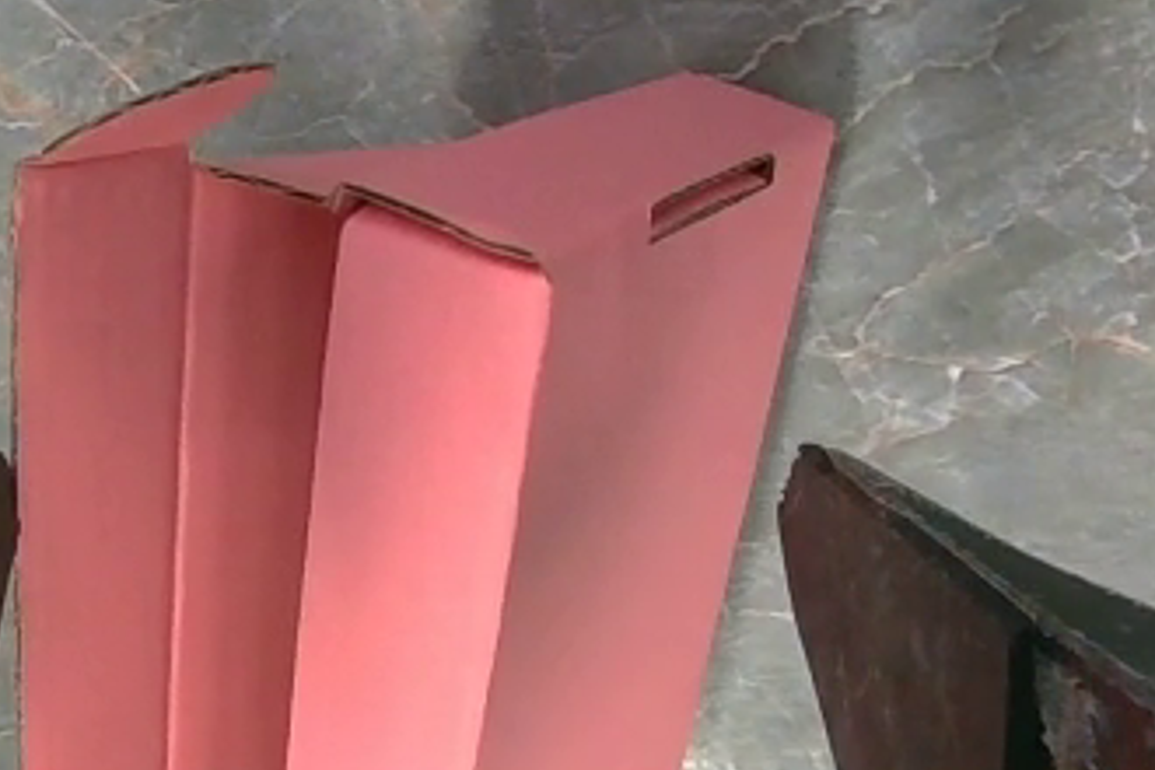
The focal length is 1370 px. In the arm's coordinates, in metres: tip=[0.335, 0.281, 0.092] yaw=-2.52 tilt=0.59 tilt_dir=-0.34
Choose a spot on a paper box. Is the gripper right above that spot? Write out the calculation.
Paper box: at (393, 425)
Spot straight below the gripper: (393, 488)
Gap right in the image: about 0.003 m
Gap up in the image: about 0.010 m
Image right, in the arm's axes = (cos(yaw), sin(yaw)) = (cos(-2.52), sin(-2.52)) = (-0.813, -0.582)
Image up, in the arm's axes = (-sin(yaw), cos(yaw)) = (0.582, -0.813)
Move = gap right * image right + gap up * image up = 0.003 * (-0.813, -0.582) + 0.010 * (0.582, -0.813) = (0.003, -0.010) m
New position = tip + move = (0.335, 0.281) + (0.003, -0.010) = (0.338, 0.271) m
Distance to move = sqrt(0.003^2 + (-0.010)^2) = 0.010 m
Lined up (within 0.02 m)? 0.010 < 0.02, so yes
